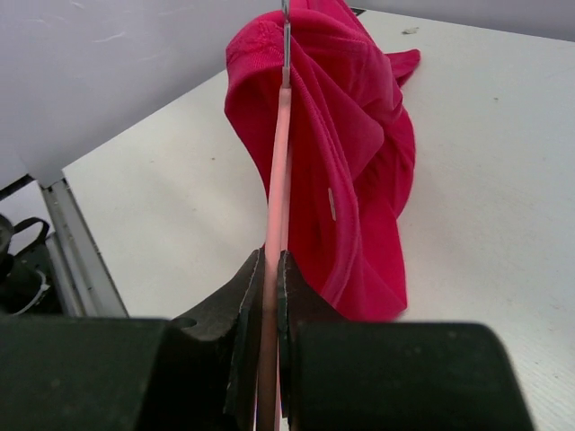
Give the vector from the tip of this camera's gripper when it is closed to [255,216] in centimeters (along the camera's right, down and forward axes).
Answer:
(-3.4, -2.2, 29.5)

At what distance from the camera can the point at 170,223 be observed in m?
0.48

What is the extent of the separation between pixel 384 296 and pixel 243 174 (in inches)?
11.01

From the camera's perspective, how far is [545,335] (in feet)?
0.91

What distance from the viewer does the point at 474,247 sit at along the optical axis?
0.34 metres

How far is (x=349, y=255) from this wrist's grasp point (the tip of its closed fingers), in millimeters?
76

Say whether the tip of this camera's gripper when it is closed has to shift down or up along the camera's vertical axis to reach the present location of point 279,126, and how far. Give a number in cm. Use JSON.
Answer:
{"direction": "up", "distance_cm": 6.1}

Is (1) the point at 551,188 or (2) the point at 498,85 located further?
(2) the point at 498,85

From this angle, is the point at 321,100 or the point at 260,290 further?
the point at 321,100

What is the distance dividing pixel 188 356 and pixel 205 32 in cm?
80.8

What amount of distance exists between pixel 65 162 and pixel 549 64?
834 millimetres

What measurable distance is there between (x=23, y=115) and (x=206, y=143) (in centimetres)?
33.1

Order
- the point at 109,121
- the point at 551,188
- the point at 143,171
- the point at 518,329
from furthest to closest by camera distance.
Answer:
the point at 109,121 > the point at 143,171 > the point at 551,188 > the point at 518,329

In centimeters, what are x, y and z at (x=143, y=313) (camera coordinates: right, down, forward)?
(-16.2, 10.4, 39.2)

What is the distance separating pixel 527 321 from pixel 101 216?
0.55 metres

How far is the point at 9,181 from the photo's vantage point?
64.2cm

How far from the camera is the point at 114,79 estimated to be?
26.21 inches

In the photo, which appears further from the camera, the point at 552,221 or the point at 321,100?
the point at 552,221

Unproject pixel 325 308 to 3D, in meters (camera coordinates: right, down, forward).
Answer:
(0.009, 0.022, 0.088)

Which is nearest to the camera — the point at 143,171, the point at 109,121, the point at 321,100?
the point at 321,100

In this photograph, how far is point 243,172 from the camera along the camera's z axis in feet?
1.67

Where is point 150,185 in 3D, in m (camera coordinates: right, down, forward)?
(-0.215, -0.056, 0.550)

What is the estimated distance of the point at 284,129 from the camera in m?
0.17

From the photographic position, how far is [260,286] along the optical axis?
0.12 m

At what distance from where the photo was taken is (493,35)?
0.57 meters

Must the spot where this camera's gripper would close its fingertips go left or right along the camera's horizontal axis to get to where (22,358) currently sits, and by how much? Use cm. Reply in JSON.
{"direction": "left", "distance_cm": 1.8}

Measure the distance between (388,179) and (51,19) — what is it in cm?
59.9
